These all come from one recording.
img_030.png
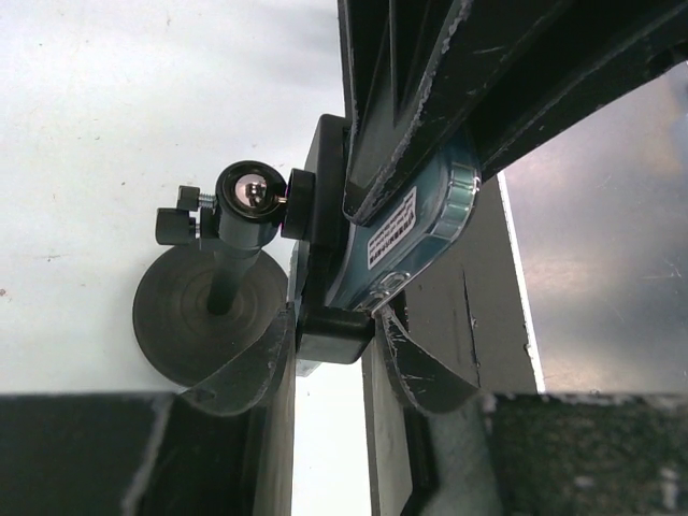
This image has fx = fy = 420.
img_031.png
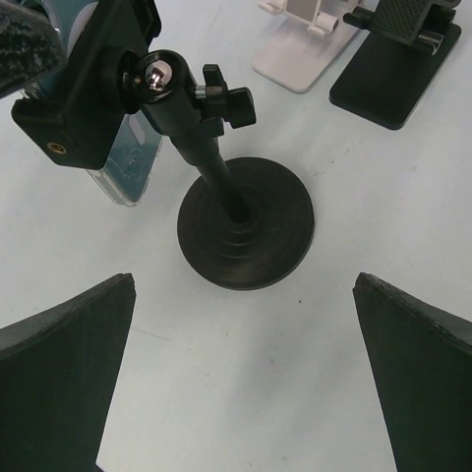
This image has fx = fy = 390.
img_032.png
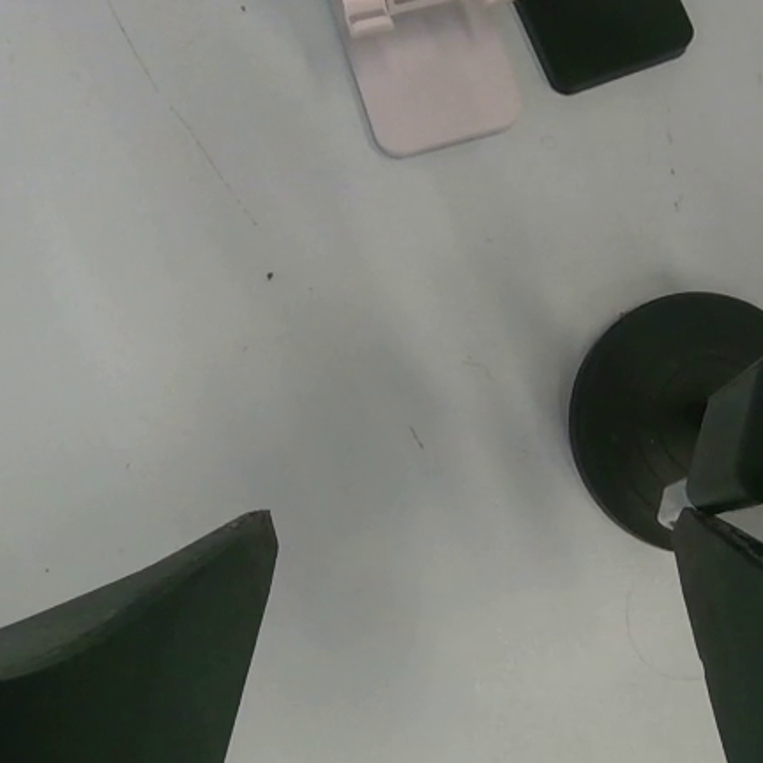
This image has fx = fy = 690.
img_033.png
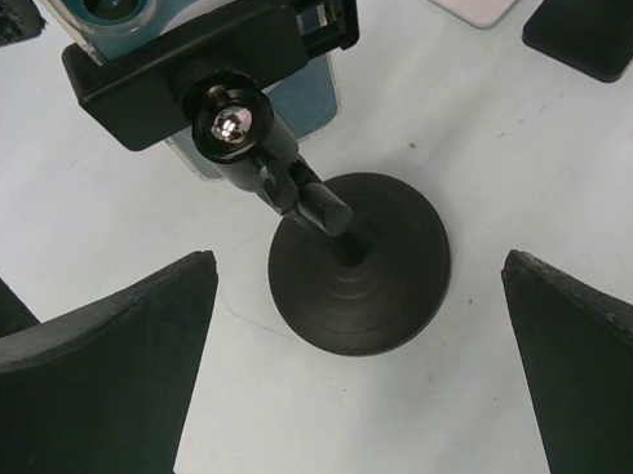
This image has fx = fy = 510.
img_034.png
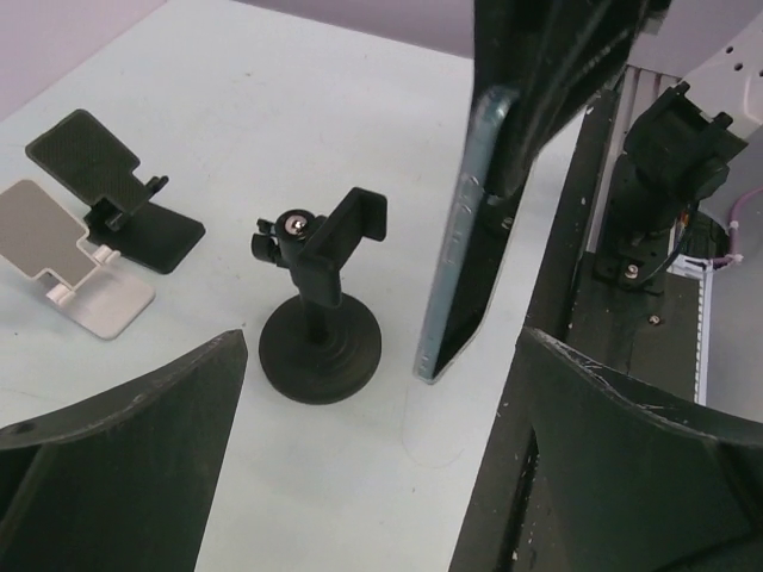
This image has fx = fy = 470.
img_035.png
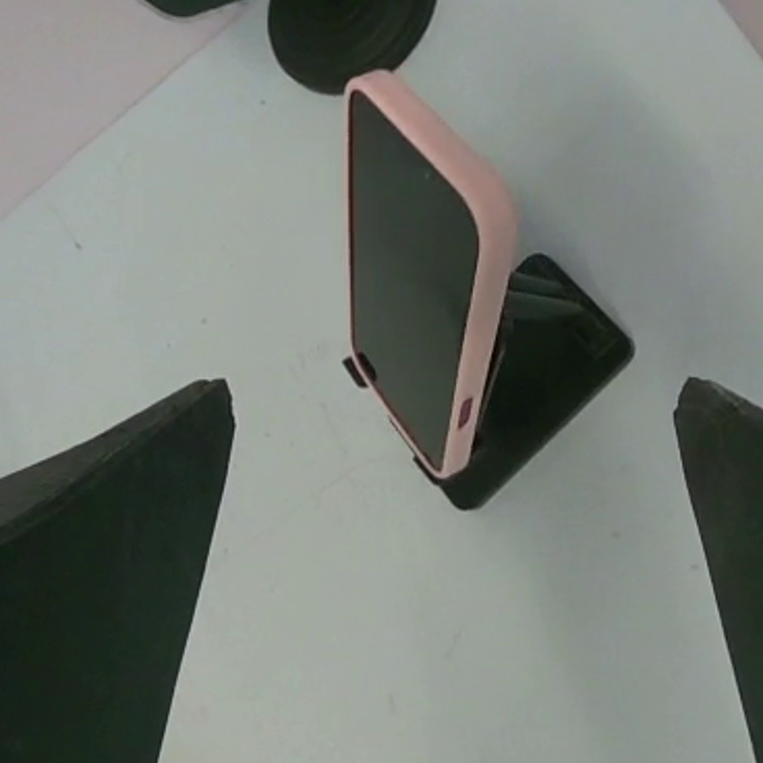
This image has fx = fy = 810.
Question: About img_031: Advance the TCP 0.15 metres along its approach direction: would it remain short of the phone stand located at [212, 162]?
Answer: no

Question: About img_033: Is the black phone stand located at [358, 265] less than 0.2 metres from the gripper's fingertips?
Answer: yes

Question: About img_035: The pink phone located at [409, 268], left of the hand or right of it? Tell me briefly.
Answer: Going by the photo, left.

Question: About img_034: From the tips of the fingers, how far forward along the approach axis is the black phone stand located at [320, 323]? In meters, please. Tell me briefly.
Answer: Close to 0.150 metres.

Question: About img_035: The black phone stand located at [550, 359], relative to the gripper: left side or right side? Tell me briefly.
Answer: The black phone stand located at [550, 359]? right.

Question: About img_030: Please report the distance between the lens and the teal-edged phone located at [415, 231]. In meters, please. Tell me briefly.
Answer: Roughly 0.102 metres from the viewpoint.

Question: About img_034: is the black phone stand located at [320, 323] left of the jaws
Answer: yes

